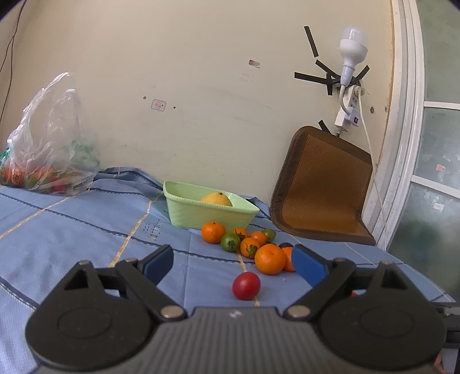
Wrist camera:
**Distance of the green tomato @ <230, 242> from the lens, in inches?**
12 in

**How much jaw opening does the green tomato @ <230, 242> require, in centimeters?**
3 cm

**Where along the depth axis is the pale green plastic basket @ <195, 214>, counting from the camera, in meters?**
0.34 m

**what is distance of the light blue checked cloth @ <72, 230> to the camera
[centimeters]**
22 cm

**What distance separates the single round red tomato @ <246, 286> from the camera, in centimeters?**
20 cm

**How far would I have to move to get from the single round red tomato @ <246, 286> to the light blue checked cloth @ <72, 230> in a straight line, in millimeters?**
227 mm

